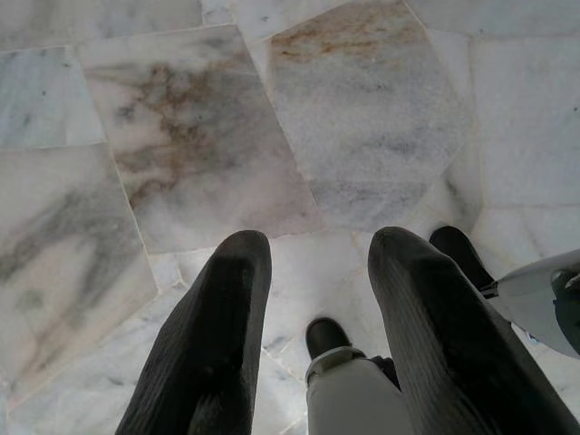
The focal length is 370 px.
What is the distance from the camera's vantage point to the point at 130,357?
0.655 meters

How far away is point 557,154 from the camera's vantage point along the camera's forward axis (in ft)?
2.147

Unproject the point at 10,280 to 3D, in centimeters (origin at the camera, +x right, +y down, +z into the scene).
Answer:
(-52.6, 11.1, 67.7)

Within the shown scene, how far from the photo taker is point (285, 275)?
2.145ft

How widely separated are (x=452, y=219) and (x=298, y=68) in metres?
0.397

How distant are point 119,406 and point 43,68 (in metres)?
0.659

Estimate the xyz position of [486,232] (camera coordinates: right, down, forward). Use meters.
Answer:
(0.342, 0.021, 0.647)

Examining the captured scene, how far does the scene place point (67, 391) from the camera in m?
0.657

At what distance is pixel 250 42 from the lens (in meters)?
0.696

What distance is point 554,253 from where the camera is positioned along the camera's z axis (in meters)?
0.640

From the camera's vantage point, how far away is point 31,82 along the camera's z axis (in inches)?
28.03

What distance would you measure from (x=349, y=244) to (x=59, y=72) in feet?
2.139

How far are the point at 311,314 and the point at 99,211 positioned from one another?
1.423ft

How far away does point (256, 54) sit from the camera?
0.693 meters

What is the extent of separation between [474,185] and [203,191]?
1.608 ft

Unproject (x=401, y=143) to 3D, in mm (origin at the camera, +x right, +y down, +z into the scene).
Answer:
(198, -140, 666)

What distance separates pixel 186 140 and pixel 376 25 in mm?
420

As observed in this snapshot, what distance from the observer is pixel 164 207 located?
2.210ft
